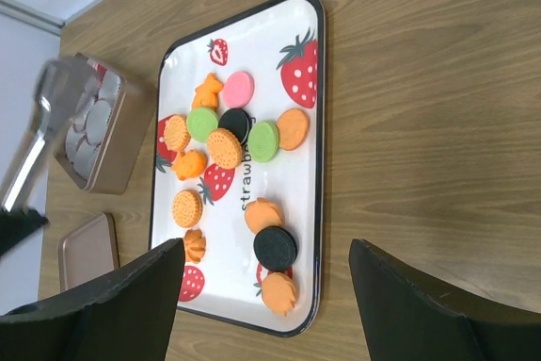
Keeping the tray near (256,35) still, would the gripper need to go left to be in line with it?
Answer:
Yep
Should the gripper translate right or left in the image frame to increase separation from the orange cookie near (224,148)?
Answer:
Right
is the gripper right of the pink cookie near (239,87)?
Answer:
Yep
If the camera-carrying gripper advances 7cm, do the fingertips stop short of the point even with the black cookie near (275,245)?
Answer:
Yep
